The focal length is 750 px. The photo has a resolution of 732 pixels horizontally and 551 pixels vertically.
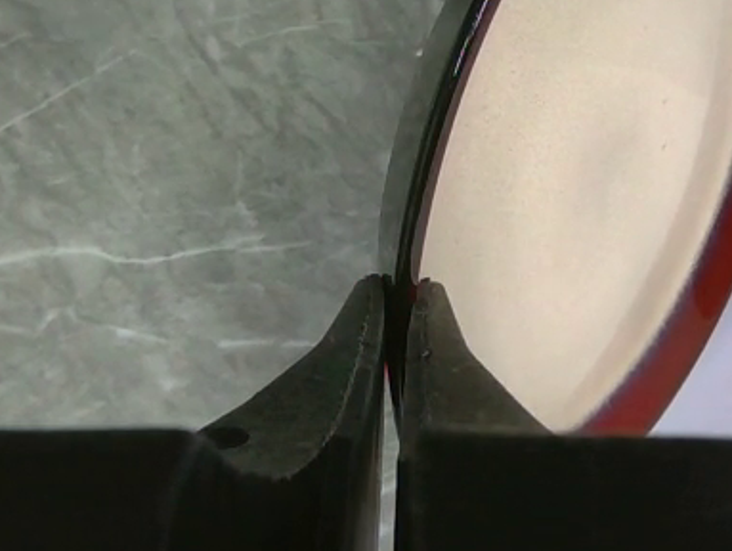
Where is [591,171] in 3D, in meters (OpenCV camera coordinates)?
(0.060, -0.028, 0.195)

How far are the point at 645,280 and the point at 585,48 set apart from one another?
0.091 metres

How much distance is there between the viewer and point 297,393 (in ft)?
0.297

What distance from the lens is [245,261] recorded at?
1.064 feet

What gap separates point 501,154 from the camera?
0.167m

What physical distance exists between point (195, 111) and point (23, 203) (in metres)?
0.069

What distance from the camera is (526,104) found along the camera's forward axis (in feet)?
0.548

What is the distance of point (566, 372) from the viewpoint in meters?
0.221

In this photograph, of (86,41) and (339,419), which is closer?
(339,419)

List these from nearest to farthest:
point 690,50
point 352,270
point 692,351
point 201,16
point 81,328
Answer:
point 690,50 < point 692,351 < point 201,16 < point 81,328 < point 352,270

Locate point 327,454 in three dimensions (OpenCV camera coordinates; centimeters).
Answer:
(-0.3, 1.6, 6.8)

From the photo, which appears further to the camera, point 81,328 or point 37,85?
point 81,328

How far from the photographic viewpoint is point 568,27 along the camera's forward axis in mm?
167

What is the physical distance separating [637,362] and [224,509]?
0.753 feet

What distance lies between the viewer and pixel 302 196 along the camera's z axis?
0.326 meters

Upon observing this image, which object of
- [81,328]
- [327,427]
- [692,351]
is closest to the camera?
[327,427]

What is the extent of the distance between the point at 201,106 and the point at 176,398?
12.5 cm

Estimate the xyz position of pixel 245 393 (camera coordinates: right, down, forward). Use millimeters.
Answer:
(-53, 52, 347)

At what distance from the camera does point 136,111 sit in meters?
0.281

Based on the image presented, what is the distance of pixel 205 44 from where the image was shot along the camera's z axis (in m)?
0.284

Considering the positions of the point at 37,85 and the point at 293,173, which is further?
the point at 293,173

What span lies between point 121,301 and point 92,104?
0.078 m

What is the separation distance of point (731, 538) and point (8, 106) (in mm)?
277
